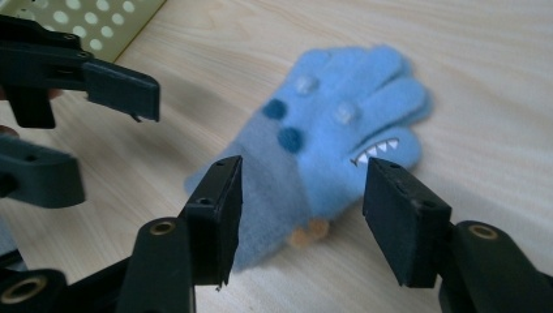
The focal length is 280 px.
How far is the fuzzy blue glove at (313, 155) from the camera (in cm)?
15.2
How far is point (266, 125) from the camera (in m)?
0.155
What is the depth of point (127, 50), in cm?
27.0
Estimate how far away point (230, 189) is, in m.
0.082
